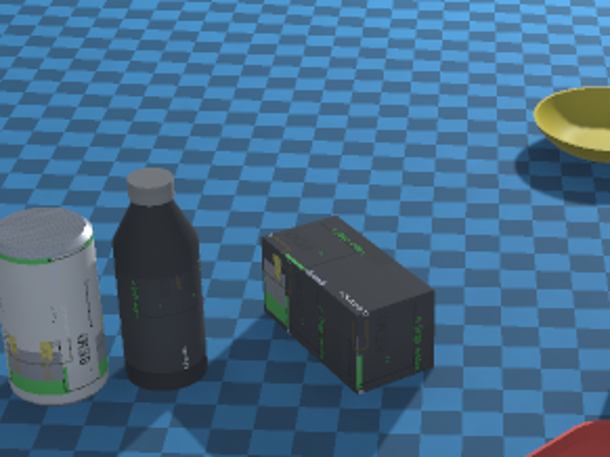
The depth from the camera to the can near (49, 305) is 105 centimeters.
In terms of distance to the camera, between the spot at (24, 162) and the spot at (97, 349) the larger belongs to the spot at (24, 162).
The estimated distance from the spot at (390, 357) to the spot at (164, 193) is 19 centimeters.
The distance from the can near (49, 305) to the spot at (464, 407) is 28 centimeters.
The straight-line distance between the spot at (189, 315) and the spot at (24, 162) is 39 centimeters.
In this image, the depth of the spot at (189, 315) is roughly 109 centimeters.
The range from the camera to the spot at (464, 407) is 108 centimeters.
